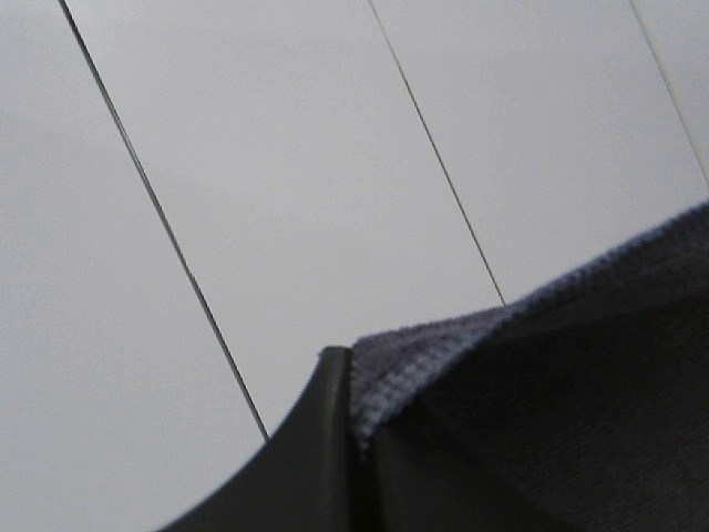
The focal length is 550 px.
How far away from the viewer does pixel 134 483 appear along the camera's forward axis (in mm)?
662

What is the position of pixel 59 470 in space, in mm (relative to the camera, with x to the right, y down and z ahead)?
(-342, 266, 643)

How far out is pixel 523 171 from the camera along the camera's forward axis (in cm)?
83.0

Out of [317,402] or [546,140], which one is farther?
[546,140]

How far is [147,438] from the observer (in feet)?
2.18

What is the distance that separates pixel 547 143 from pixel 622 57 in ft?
0.64

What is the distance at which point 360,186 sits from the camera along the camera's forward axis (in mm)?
751

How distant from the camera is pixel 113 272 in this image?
661 mm

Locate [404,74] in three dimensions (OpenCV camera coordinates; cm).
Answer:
(7.4, -23.7, 77.7)

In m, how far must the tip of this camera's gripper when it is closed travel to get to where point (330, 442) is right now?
0.04

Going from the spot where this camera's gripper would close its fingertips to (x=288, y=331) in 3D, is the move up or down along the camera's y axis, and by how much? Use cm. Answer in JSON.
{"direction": "down", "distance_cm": 8.7}

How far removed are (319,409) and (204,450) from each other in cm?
66.0

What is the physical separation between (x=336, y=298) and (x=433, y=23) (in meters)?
0.42

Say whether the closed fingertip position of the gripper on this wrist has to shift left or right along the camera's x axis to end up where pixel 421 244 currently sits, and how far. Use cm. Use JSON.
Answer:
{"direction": "right", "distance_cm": 9.9}

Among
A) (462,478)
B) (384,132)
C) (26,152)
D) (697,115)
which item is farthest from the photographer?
(697,115)

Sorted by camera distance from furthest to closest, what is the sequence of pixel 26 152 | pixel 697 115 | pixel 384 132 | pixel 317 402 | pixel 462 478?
pixel 697 115, pixel 384 132, pixel 26 152, pixel 317 402, pixel 462 478

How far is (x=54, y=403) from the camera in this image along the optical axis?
64.2cm

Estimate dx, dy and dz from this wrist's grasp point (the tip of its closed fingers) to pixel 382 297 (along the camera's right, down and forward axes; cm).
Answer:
(4.2, 4.6, 63.8)

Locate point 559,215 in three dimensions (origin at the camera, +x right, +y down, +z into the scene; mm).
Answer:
(319, -40, 843)

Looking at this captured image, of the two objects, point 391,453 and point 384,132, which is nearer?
point 391,453

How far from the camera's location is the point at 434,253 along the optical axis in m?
0.78

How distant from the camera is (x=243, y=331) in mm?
705

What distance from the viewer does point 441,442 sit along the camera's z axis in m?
0.08

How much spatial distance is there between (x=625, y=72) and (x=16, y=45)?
0.86 metres

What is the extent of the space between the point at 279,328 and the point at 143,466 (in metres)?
0.23

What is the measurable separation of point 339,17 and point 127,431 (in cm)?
59.6

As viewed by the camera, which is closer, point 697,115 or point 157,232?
point 157,232
